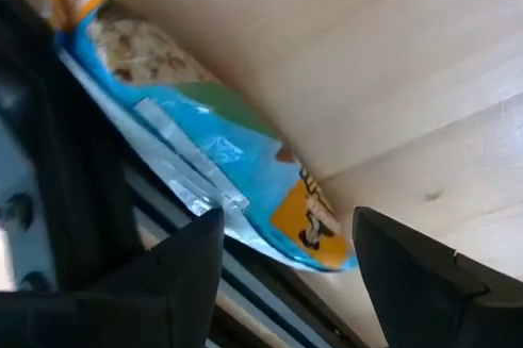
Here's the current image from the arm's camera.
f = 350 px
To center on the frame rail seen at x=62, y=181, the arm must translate left.
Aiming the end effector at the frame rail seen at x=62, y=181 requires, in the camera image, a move up.
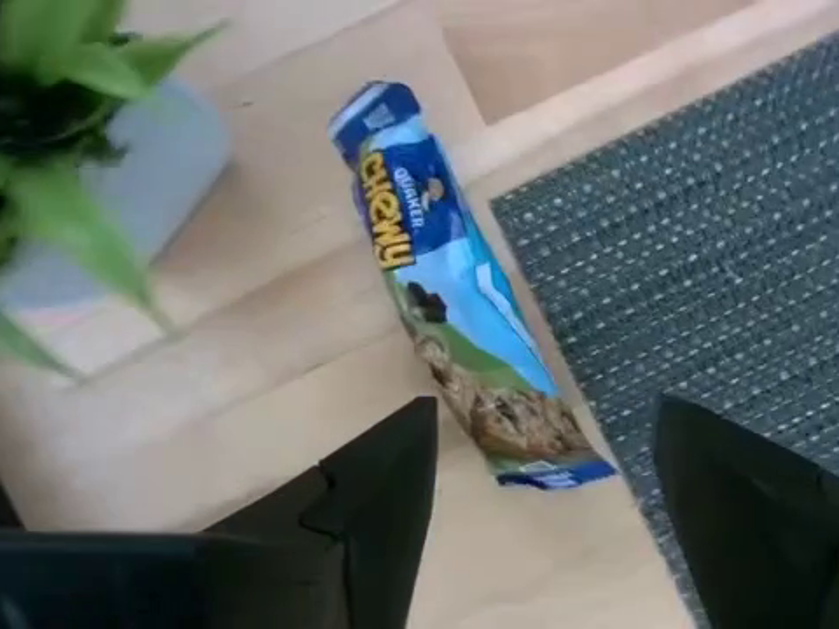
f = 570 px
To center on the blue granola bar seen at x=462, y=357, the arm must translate left.
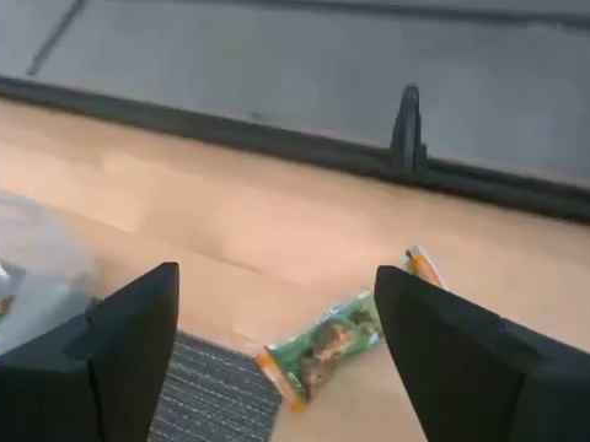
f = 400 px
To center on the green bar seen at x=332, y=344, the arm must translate right.
